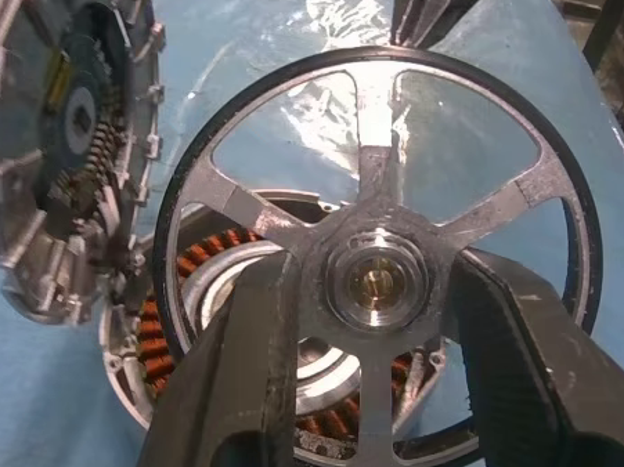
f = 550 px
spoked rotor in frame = true
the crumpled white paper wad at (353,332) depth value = no crumpled white paper wad in this image
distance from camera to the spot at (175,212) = 9.7 centimeters
